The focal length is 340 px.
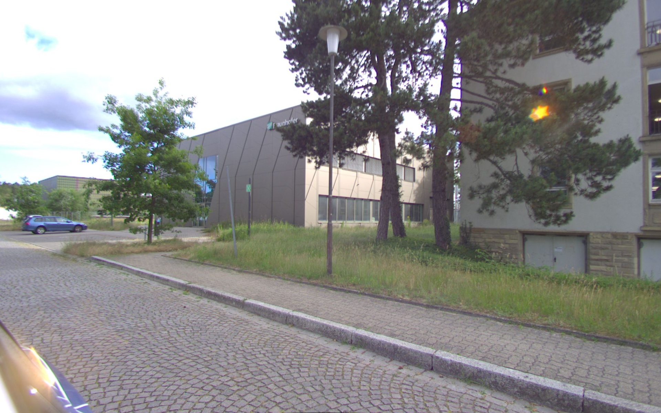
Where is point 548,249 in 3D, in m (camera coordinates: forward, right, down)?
(16.01, 10.39, 2.00)

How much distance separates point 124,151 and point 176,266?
6.79 metres

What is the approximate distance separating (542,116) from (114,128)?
1695 centimetres

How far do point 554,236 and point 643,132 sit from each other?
5.22 metres

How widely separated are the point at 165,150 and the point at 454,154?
12535 millimetres

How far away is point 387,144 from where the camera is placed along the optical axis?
15.6 m

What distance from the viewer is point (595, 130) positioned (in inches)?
495

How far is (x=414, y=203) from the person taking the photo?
39.6 metres

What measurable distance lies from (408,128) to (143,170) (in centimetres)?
1133

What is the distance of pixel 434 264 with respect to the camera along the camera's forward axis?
9.19m

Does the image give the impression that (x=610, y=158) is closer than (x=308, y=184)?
Yes

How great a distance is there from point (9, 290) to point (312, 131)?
8510mm

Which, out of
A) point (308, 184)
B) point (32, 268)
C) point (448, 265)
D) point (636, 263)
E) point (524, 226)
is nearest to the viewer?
point (448, 265)

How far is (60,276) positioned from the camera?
8.69 m

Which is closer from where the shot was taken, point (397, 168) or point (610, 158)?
point (610, 158)

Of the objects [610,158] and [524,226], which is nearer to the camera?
[610,158]

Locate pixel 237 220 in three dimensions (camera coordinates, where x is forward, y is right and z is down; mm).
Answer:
(29572, -7576, 1260)

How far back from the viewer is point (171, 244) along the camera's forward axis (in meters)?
15.4

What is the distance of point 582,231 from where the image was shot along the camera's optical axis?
48.9 feet

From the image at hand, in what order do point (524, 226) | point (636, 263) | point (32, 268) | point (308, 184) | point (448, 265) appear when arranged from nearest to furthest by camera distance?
point (448, 265), point (32, 268), point (636, 263), point (524, 226), point (308, 184)

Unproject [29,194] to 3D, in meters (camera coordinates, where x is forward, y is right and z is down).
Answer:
(36.61, -31.53, -1.13)

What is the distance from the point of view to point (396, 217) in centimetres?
1759

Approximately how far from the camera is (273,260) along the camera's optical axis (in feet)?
30.4
